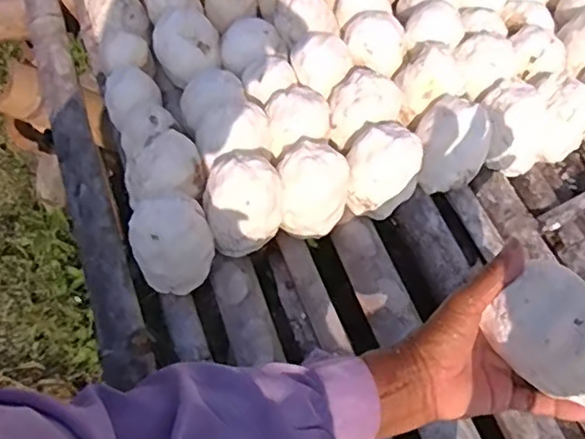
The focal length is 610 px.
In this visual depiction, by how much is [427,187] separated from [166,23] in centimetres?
37.0

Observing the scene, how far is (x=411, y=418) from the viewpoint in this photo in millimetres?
427

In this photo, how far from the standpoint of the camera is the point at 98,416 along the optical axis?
0.335 m

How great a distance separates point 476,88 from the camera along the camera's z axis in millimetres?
712

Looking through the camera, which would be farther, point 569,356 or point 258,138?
point 258,138

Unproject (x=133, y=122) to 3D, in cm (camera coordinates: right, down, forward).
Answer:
(-17.9, -10.9, 68.0)

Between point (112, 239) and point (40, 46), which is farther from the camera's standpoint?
point (40, 46)

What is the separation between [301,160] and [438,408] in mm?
287

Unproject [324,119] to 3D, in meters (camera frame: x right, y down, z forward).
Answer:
(0.035, -0.111, 0.673)

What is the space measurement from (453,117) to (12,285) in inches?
41.76

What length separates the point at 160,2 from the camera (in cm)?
75.1

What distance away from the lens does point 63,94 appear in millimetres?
746

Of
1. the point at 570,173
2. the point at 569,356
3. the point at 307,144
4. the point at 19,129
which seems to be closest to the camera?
the point at 569,356

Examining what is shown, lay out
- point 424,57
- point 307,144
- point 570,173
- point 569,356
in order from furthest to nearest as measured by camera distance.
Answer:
point 570,173 > point 424,57 > point 307,144 > point 569,356

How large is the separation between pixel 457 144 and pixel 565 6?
0.324 metres

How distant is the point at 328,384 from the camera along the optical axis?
1.336 feet

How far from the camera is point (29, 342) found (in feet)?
4.143

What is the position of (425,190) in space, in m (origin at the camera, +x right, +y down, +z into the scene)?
(0.152, -0.033, 0.690)

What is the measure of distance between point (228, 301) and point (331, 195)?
15.4 centimetres

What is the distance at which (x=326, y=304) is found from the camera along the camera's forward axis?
2.105 feet

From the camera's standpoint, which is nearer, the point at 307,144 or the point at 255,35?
the point at 307,144

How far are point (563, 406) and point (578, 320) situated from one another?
3.22 inches

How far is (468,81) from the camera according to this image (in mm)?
711
